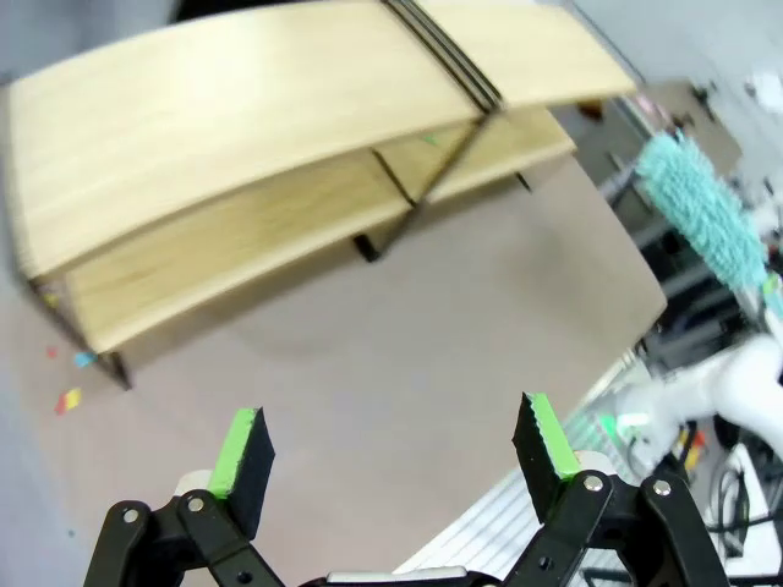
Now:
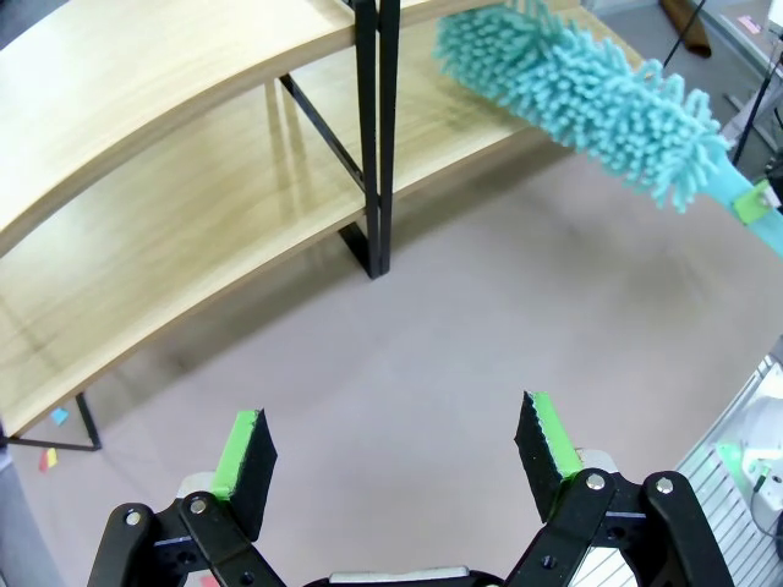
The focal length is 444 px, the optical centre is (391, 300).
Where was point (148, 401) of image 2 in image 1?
[184, 346]
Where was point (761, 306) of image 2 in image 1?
[629, 312]
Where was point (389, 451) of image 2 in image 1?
[384, 388]
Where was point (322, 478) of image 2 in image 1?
[335, 408]
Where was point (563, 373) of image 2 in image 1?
[496, 341]
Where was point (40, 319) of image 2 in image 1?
[140, 254]
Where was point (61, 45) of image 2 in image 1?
[279, 49]
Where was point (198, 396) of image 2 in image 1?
[233, 342]
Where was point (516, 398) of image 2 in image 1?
[466, 355]
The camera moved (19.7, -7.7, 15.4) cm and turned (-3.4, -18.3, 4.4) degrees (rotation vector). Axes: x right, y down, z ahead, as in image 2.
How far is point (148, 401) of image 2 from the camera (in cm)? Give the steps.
In image 1: (184, 346)
Lens distortion: too large to triangulate
Depth: about 45.6 cm
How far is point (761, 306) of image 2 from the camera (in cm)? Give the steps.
In image 1: (629, 312)
Lens distortion: too large to triangulate
Depth: about 50.6 cm
